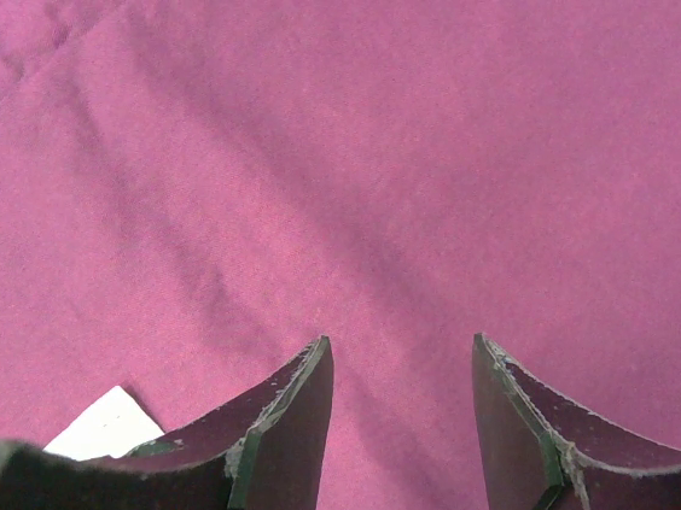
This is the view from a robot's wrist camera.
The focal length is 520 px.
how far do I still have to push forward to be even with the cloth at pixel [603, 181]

Roughly 0.098 m.

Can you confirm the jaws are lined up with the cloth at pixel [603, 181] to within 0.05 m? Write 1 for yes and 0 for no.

0

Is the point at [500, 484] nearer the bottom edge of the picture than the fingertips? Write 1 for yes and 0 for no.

1.

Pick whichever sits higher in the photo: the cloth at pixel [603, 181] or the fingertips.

The cloth at pixel [603, 181].

